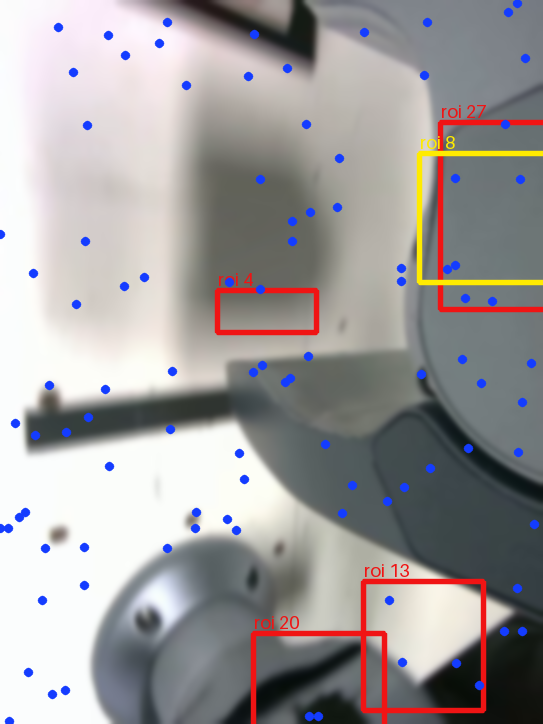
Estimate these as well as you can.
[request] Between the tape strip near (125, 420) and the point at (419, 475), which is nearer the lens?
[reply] The point at (419, 475).
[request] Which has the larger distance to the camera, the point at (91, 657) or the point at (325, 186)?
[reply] The point at (325, 186).
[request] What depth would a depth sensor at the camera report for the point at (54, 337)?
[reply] Approximately 7.4 inches.
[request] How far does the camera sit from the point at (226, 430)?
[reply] Approximately 9.6 inches.
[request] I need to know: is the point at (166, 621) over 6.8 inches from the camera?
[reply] Yes.
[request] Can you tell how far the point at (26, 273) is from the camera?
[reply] Approximately 7.0 inches.
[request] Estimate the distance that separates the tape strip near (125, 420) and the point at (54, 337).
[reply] Approximately 2.0 inches.
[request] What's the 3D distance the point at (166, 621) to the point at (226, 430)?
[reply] Approximately 3.9 inches.
